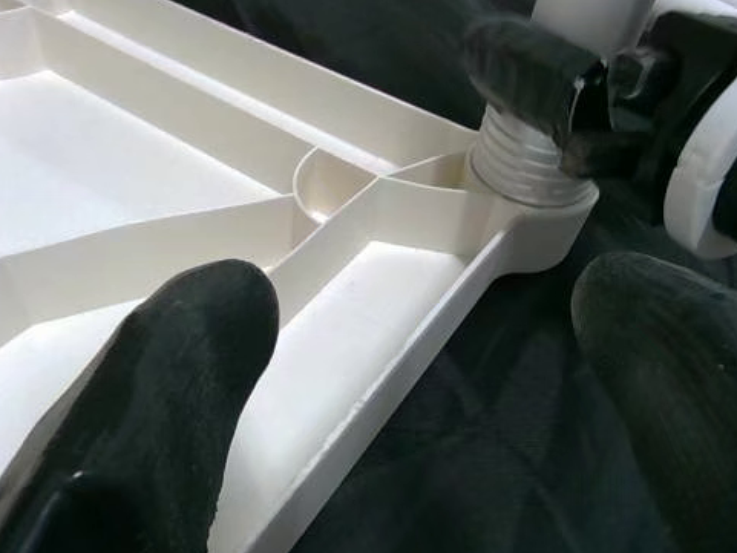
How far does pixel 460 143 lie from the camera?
256mm

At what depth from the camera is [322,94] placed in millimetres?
280

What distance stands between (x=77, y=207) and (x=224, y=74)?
10.1 centimetres

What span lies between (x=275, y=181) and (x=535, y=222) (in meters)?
0.108

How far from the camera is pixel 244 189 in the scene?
0.264 metres

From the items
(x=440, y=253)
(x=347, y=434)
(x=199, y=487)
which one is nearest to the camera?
(x=199, y=487)

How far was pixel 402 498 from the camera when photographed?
184 mm

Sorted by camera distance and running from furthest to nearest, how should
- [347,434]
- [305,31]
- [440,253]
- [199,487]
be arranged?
[305,31] → [440,253] → [347,434] → [199,487]

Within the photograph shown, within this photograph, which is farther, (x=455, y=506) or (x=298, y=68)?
(x=298, y=68)

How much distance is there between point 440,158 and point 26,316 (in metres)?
0.162

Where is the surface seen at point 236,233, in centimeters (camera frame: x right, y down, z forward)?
(-4.7, -1.5, 22.3)

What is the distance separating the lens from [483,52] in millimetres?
195

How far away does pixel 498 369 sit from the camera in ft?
0.719

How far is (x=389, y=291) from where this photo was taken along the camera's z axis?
23.1 cm

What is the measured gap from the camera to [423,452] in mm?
195

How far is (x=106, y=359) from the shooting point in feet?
0.231

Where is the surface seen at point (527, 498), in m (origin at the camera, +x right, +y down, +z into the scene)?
(0.047, 0.066, 0.188)

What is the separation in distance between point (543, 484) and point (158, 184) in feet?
0.614

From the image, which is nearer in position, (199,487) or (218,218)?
(199,487)

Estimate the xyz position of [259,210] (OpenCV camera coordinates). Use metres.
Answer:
(-0.039, -0.024, 0.224)

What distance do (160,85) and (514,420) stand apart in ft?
0.683

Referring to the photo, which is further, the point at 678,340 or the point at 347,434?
the point at 347,434

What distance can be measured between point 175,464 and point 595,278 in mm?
68
